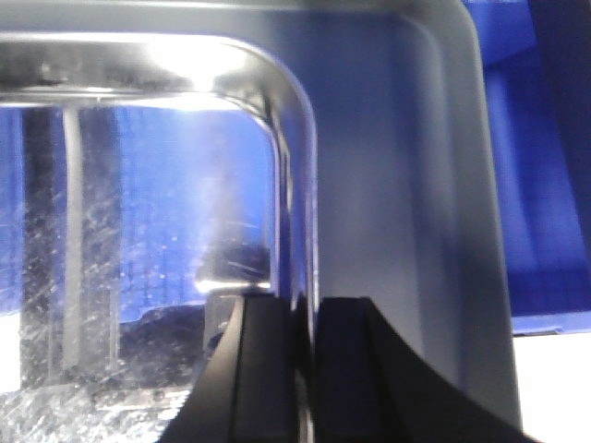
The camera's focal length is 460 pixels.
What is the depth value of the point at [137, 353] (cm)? ~14.2 cm
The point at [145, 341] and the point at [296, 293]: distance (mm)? ~52 mm
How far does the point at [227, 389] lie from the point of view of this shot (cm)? ~7.9 cm
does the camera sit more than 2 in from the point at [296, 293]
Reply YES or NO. YES
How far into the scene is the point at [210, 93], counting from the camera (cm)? ~15.9 cm
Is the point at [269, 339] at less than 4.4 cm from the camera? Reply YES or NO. NO
